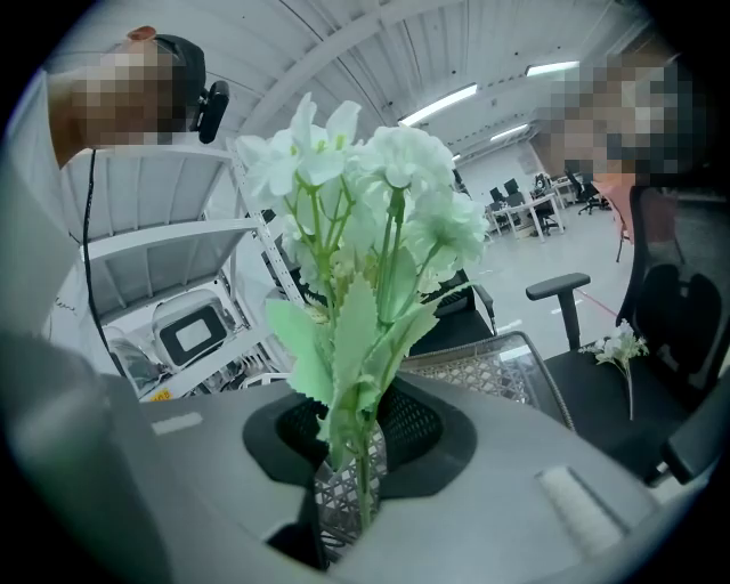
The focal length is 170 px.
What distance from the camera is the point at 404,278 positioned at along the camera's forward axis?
0.089 metres

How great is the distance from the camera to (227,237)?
1.944 ft

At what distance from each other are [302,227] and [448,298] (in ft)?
3.736

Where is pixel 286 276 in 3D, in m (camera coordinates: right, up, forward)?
(-0.344, 0.047, 0.704)

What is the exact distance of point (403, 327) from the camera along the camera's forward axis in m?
0.086

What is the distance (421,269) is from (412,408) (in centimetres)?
7.2

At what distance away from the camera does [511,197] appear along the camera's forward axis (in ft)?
8.056

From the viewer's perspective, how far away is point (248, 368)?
2.698 m

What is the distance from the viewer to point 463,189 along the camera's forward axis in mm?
4169

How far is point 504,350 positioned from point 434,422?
1.744ft

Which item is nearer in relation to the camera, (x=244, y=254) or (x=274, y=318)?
(x=274, y=318)

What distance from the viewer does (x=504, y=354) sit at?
0.400 metres

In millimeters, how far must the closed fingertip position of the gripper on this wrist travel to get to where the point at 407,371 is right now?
545

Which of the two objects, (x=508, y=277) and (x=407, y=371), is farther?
(x=508, y=277)

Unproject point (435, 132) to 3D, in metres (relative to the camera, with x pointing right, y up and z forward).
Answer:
(1.351, 3.056, 2.593)

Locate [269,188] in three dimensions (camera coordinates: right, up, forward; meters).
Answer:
(-0.047, 0.048, 0.071)

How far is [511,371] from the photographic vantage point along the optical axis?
339mm

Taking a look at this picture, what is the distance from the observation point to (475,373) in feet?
1.340

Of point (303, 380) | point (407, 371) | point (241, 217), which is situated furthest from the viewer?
point (241, 217)

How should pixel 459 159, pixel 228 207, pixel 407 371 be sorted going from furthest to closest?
pixel 459 159, pixel 228 207, pixel 407 371

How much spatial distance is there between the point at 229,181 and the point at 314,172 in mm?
1562

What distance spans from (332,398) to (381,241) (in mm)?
79

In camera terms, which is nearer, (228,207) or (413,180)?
(413,180)

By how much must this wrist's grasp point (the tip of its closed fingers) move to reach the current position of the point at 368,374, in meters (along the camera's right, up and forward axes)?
(0.008, 0.009, -0.026)

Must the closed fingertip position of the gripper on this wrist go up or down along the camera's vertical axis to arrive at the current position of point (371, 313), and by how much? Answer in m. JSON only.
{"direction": "up", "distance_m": 0.042}

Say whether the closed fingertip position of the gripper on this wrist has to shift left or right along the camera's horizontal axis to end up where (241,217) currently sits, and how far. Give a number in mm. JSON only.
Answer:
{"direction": "left", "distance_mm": 602}

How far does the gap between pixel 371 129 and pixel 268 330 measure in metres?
2.963
